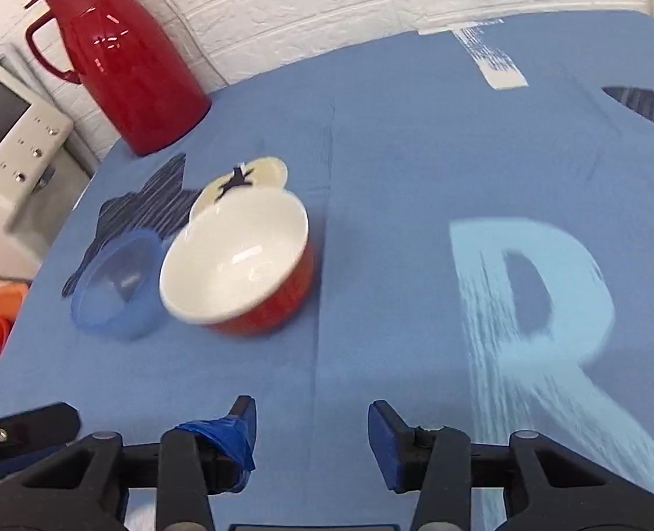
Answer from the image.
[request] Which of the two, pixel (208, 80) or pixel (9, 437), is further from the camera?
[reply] pixel (208, 80)
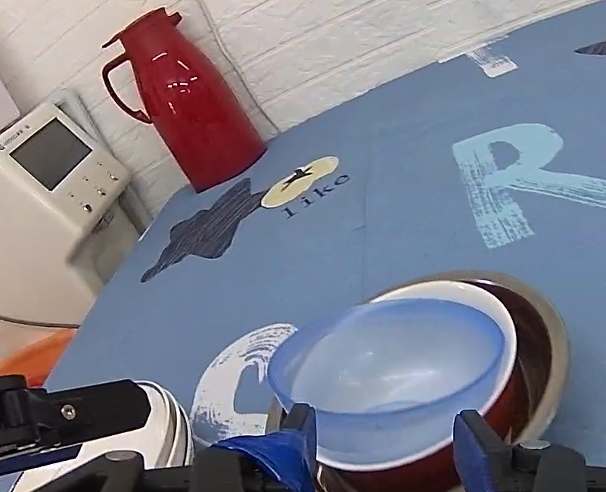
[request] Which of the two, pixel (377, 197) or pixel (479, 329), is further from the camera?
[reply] pixel (377, 197)
